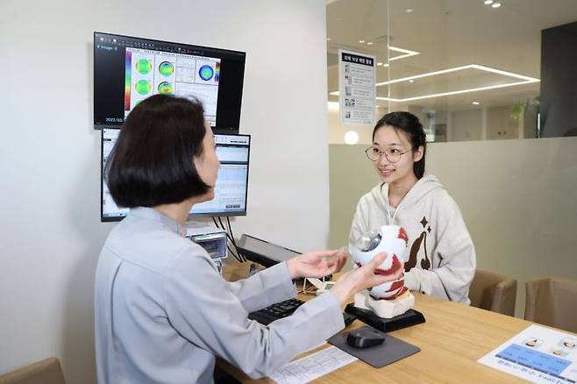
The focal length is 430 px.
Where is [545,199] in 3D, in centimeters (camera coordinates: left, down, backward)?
(-158, 5, -262)

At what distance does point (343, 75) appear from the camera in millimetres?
2648

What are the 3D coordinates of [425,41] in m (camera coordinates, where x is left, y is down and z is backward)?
(-1.00, -1.10, -3.11)

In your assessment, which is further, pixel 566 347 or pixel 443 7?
pixel 443 7

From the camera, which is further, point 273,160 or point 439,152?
point 439,152

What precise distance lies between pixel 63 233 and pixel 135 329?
1004mm

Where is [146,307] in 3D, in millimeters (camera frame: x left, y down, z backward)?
(283, 229, -846)

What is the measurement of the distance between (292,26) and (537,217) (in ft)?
6.23

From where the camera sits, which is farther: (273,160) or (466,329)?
(273,160)

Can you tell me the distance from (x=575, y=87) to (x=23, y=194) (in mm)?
2834

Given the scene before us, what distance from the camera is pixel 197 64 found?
1803mm

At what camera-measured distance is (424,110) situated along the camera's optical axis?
10.2 feet

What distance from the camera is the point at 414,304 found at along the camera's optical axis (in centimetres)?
144

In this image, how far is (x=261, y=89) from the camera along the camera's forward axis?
2191 mm

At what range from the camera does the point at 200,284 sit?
845 millimetres

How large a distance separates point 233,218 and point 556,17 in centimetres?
220

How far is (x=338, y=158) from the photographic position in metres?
3.57

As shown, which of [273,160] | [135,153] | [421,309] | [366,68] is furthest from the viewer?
[366,68]

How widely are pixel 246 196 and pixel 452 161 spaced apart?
1.74 m

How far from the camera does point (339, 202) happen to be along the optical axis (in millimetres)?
3732

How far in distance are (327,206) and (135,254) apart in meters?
1.73

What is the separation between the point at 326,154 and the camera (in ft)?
8.14

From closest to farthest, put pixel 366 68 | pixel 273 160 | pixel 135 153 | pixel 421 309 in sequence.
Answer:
pixel 135 153, pixel 421 309, pixel 273 160, pixel 366 68
